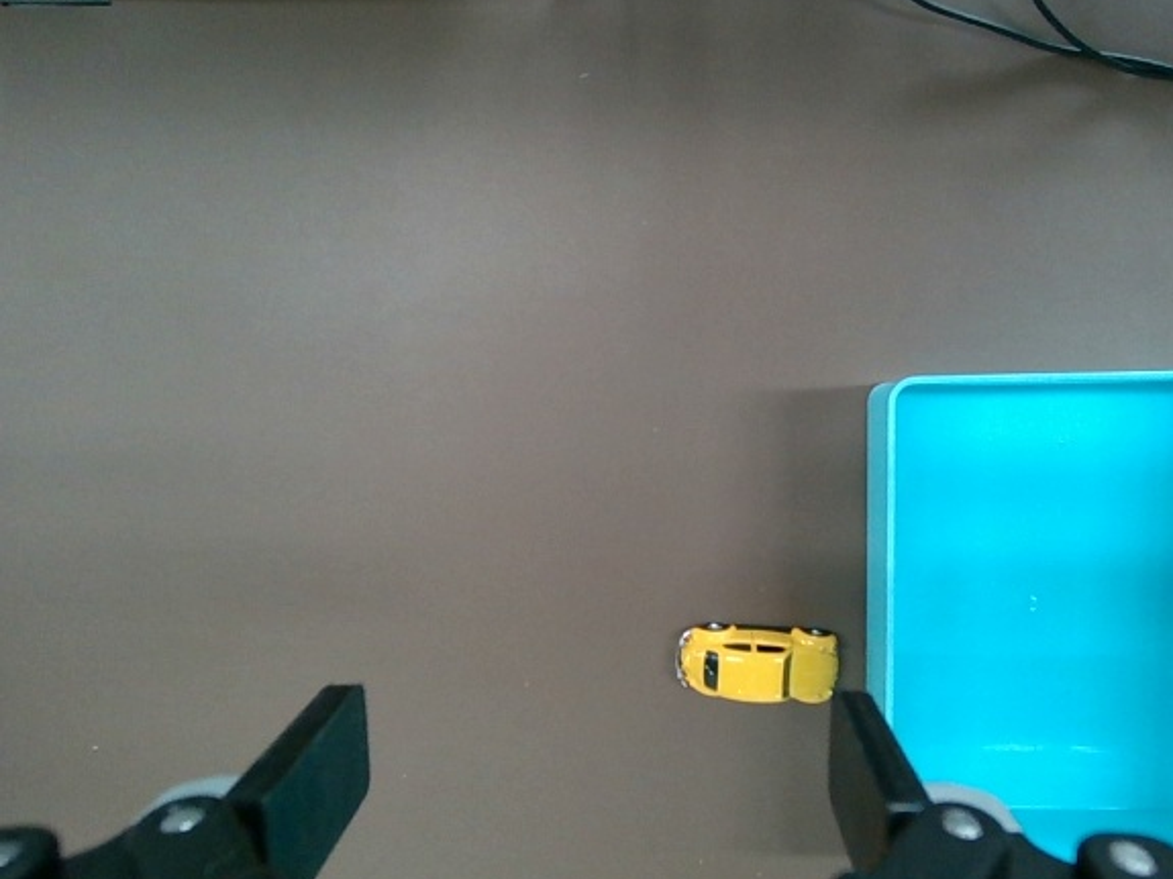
Between the yellow beetle car at [755, 663] and the turquoise rectangular plastic bin at [1086, 606], how far is it?
(A) 4.5 inches (B) 2.3 inches (C) 9.0 inches
=> C
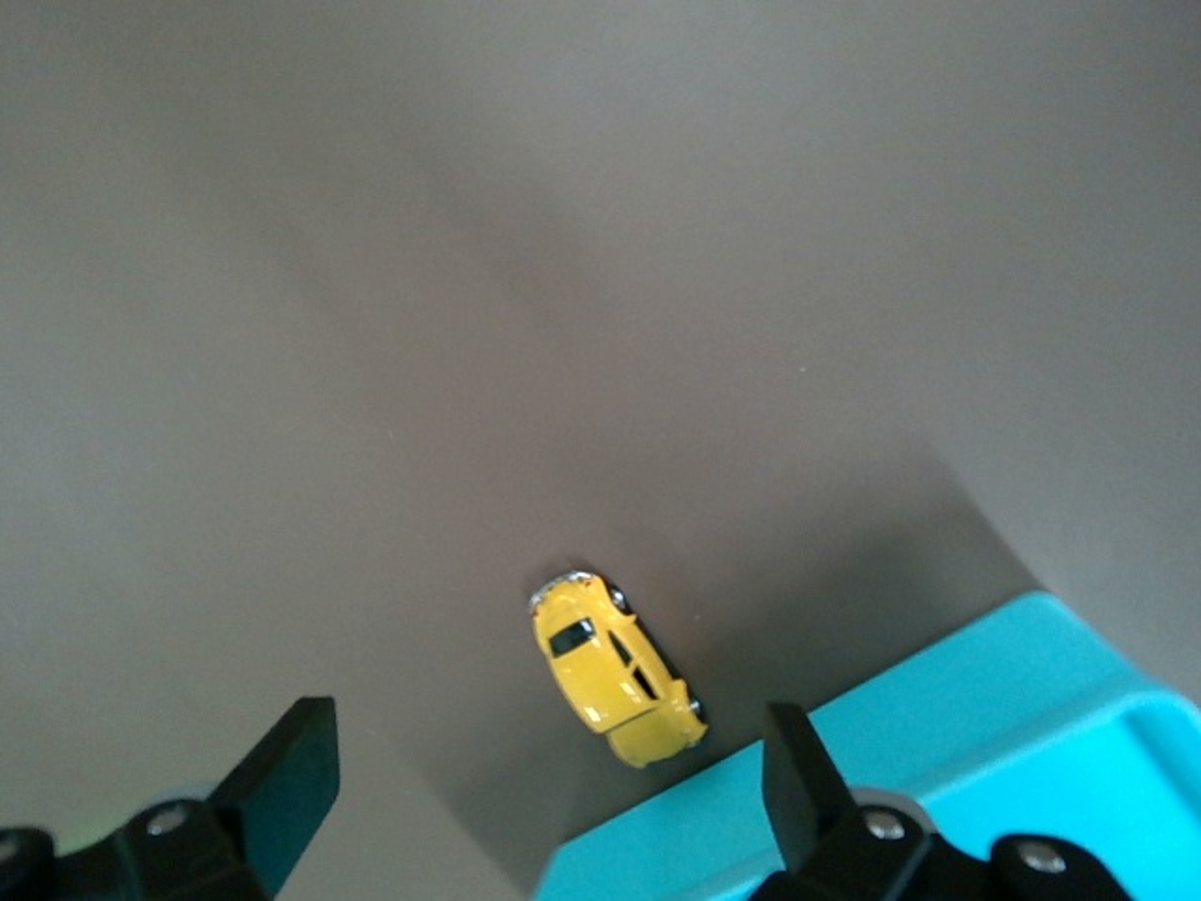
Between the teal bin at [1019, 727] and the yellow beetle car at [620, 686], how far is it?
(A) 12.8 inches (B) 6.6 inches (C) 24.6 inches (D) 47.5 inches
=> B
